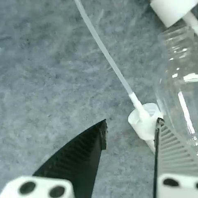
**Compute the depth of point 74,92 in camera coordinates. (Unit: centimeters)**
Depth: 14.0 cm.

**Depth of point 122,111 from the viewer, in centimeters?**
Depth: 14.1 cm.

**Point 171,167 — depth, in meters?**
0.083 m from the camera.

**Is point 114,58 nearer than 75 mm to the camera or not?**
no

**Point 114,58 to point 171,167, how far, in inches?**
Roughly 3.0 in.

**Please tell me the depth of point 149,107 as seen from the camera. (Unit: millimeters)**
Approximately 132 mm.

